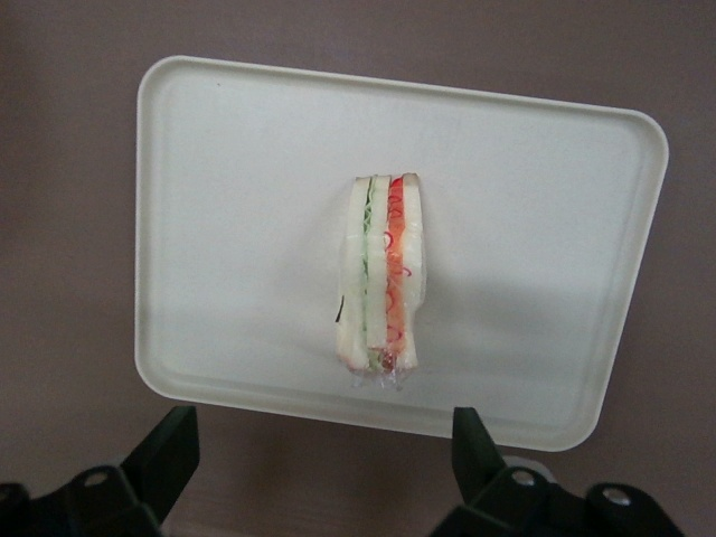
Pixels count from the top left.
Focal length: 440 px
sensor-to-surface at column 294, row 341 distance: 35 centimeters
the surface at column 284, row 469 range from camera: 38 centimeters
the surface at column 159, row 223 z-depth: 34 centimeters
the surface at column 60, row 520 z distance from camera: 10 centimeters
